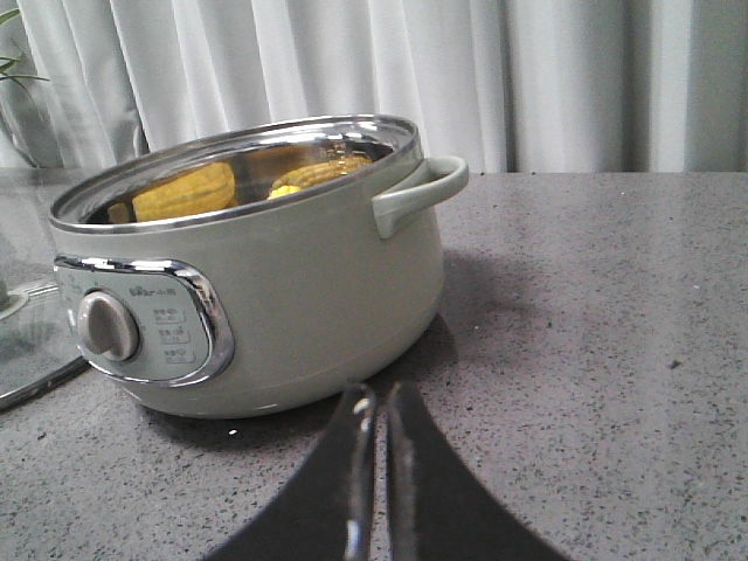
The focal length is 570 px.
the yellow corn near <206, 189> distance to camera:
18.3 inches
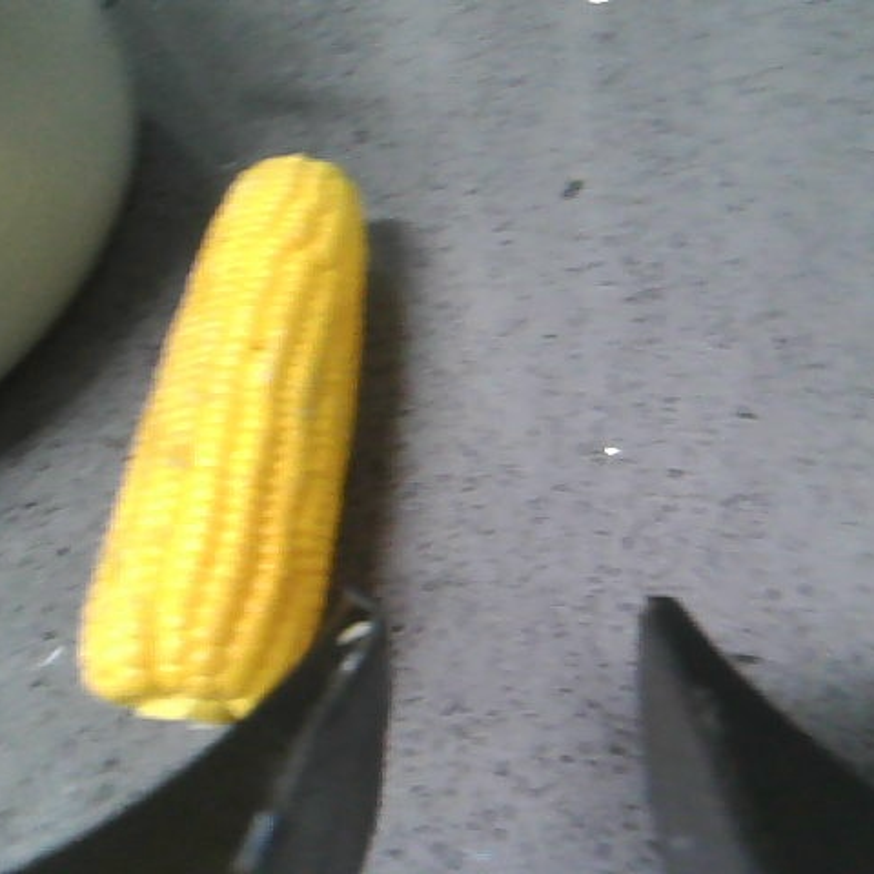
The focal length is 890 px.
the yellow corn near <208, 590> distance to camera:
7.4 inches
